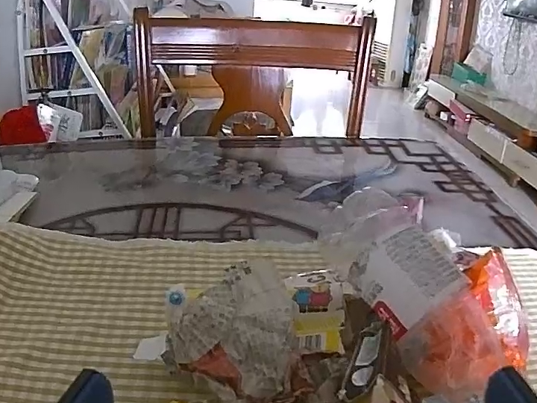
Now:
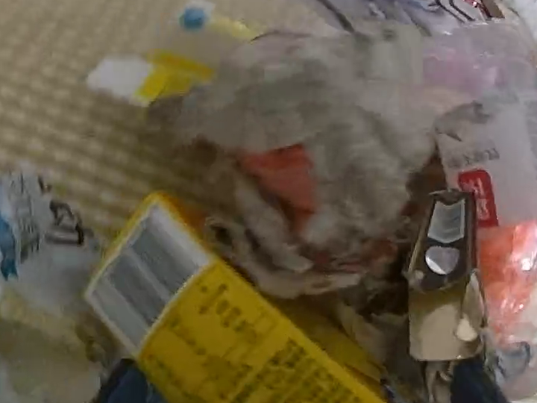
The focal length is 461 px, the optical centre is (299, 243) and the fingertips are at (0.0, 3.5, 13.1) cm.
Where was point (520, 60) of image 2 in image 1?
[372, 213]
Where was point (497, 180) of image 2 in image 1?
[390, 303]
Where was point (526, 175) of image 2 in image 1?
[407, 287]
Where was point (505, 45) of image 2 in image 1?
[363, 210]
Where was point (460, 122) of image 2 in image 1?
[355, 278]
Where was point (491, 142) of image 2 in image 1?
[373, 281]
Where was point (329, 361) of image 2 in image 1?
out of view
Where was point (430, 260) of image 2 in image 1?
[355, 379]
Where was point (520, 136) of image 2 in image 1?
[390, 266]
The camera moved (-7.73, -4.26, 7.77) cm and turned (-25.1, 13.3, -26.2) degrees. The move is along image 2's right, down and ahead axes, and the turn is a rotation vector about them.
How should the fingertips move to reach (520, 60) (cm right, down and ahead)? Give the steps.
Match in image 1: (372, 213)
Lens distortion: too large to triangulate
Depth ≈ 15.7 cm
Right of the camera ≈ 8.7 cm
Down from the camera ≈ -7.2 cm
Offset = (right, down, depth) − fingertips = (8.7, -7.2, 15.7) − (0.0, 3.5, 13.1) = (8.7, -10.7, 2.6) cm
Between the fingers? no
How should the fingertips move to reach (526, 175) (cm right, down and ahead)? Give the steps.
Match in image 1: (407, 287)
Lens distortion: too large to triangulate
Depth ≈ 15.9 cm
Right of the camera ≈ 8.6 cm
Down from the camera ≈ -2.6 cm
Offset = (right, down, depth) − fingertips = (8.6, -2.6, 15.9) − (0.0, 3.5, 13.1) = (8.6, -6.1, 2.8) cm
Between the fingers? no
